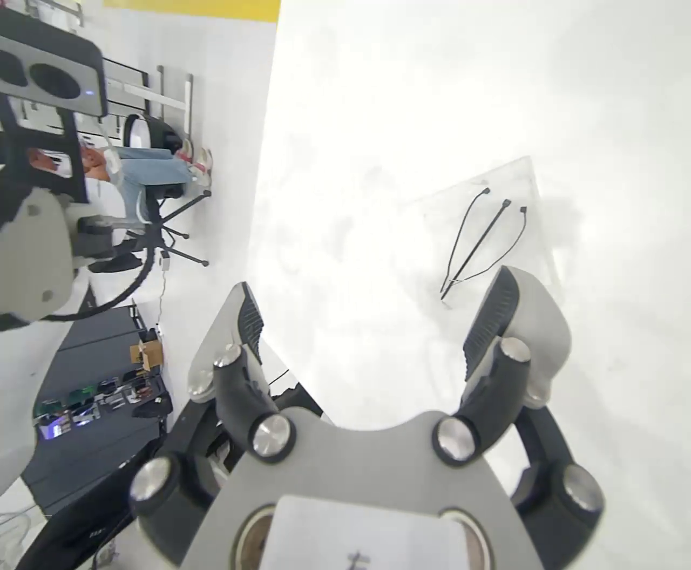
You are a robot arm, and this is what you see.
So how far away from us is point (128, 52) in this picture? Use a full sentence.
Point (128, 52) lies at roughly 278.3 centimetres from the camera.
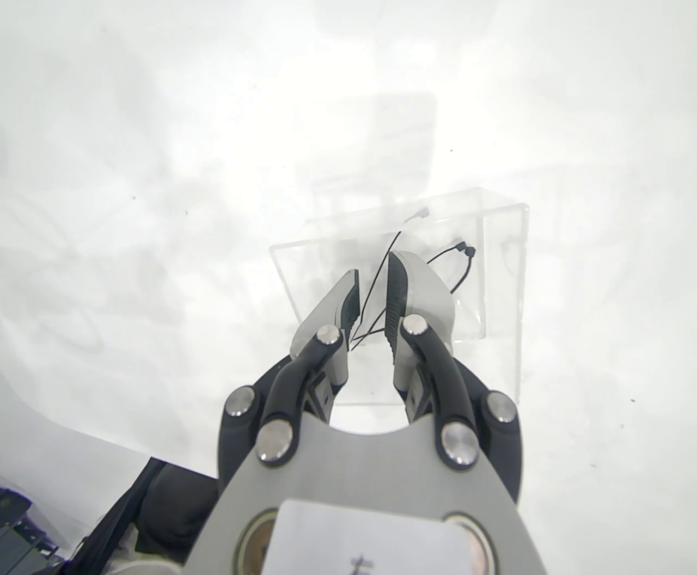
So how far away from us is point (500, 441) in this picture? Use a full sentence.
Point (500, 441) lies at roughly 6.3 centimetres from the camera.
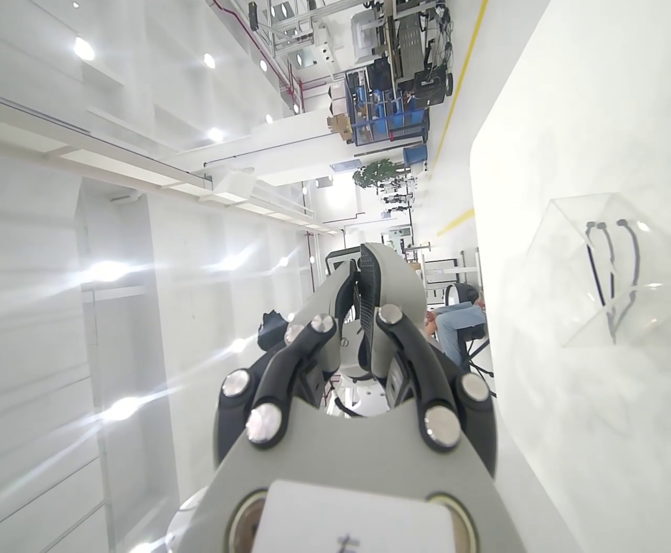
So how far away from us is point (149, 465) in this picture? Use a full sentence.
Point (149, 465) lies at roughly 327.8 centimetres from the camera.
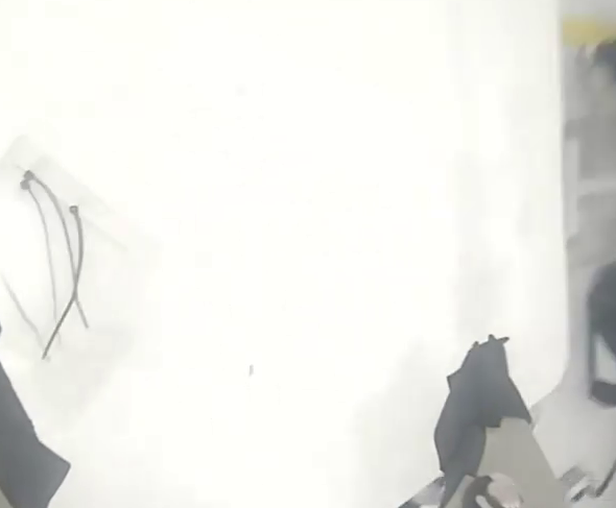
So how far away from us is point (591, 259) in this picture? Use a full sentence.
Point (591, 259) lies at roughly 245.0 centimetres from the camera.
